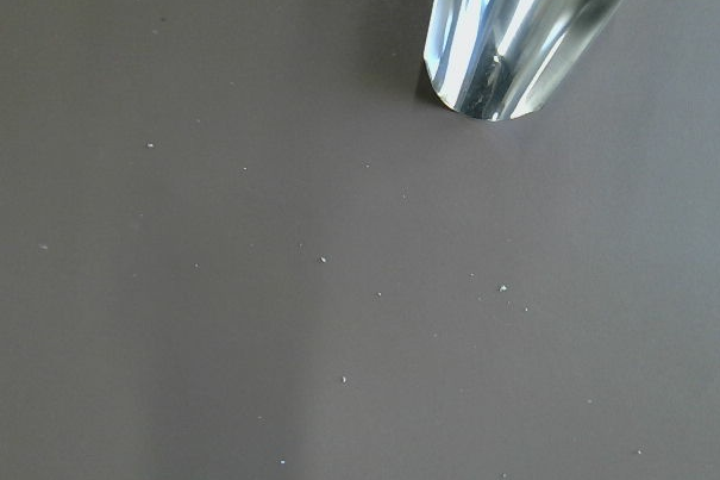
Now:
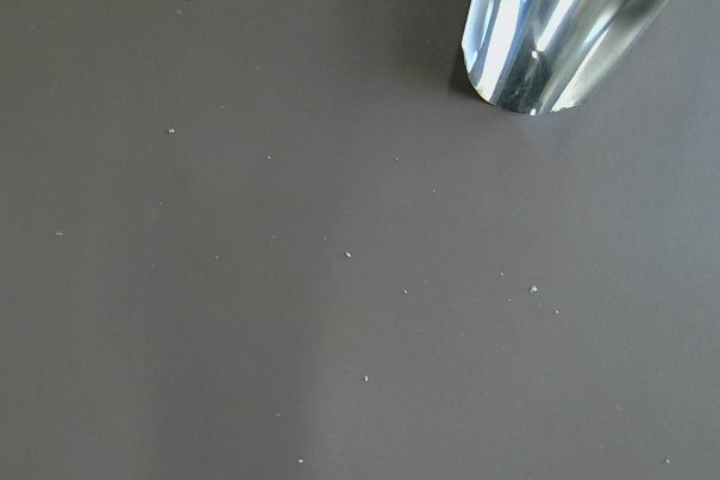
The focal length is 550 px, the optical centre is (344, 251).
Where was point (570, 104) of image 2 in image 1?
[531, 109]
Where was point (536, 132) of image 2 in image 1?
[499, 137]
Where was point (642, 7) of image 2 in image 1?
[595, 13]
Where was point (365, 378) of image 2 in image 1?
[344, 379]
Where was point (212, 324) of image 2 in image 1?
[193, 331]
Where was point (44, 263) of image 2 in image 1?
[30, 276]
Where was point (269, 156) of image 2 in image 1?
[245, 167]
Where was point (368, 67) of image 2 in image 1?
[337, 79]
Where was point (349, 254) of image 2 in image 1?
[324, 259]
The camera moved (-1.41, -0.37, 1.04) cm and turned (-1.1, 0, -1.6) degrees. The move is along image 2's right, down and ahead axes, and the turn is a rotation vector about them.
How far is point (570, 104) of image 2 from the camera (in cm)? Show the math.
Match in image 1: (531, 109)
Lens distortion: small
Without the rotation = (531, 109) rotated by (1.1, 0, 1.6) degrees = (536, 103)
Disparity in x = 536 − 570 = -34 px
Pixels from centre = 536 − 344 = 192 px
Depth = (focal length × move right − pixels from centre × move ahead) ÷ disparity = (550 × (-1.41) − 192 × 1.04) ÷ (-34) = (-775.5 − 199.68) ÷ (-34) = -975.18 ÷ (-34) = 28.7 cm
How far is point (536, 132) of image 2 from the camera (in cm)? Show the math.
Match in image 1: (499, 137)
Lens distortion: small
Without the rotation = (499, 137) rotated by (1.1, 0, 1.6) degrees = (503, 130)
Disparity in x = 503 − 536 = -33 px
Pixels from centre = 503 − 344 = 159 px
Depth = (focal length × move right − pixels from centre × move ahead) ÷ disparity = (550 × (-1.41) − 159 × 1.04) ÷ (-33) = (-775.5 − 165.36) ÷ (-33) = -940.86 ÷ (-33) = 28.5 cm
